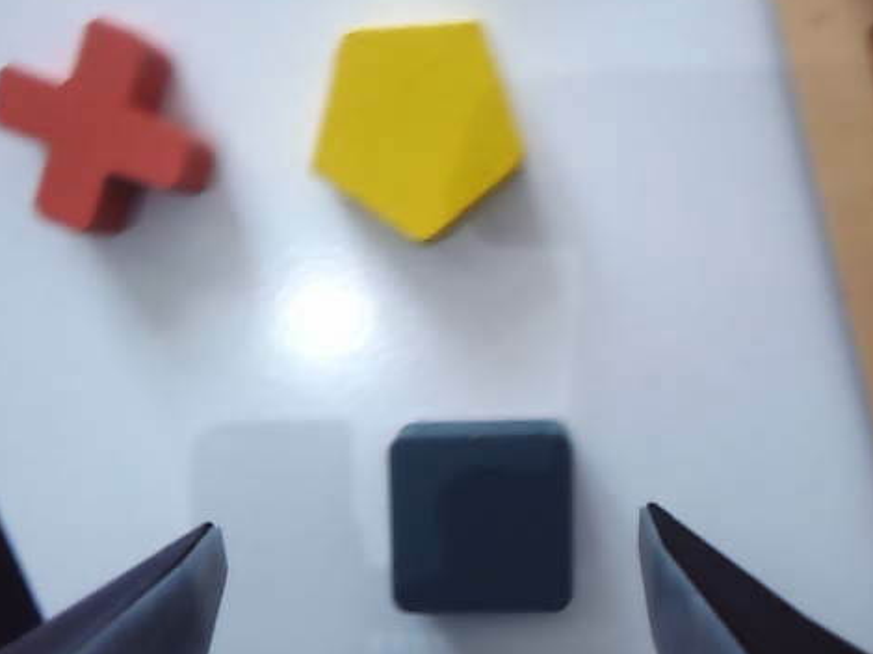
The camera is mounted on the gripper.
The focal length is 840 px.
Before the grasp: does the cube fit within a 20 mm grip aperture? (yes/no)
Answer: no
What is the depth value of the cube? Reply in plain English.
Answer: 148 mm, roughly.
